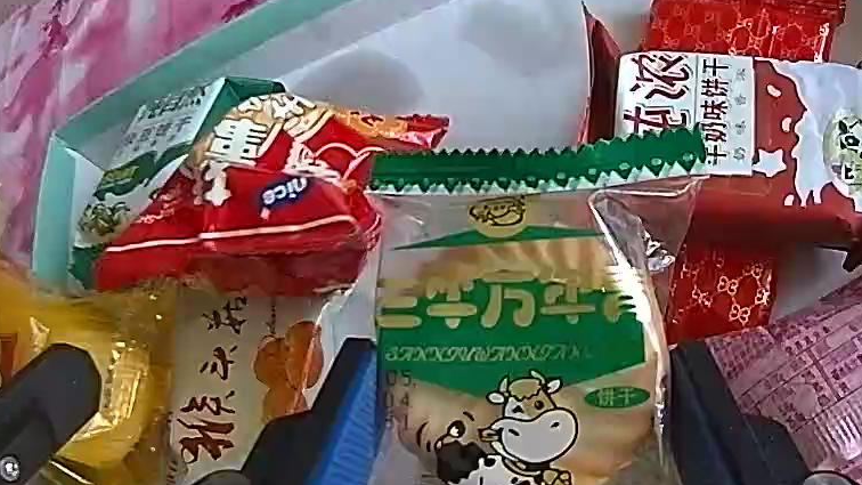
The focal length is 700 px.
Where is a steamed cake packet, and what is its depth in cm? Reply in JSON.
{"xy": [519, 264], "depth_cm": 11.6}
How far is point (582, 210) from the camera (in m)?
0.12
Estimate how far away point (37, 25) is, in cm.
32.0
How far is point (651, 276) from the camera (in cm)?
11.4
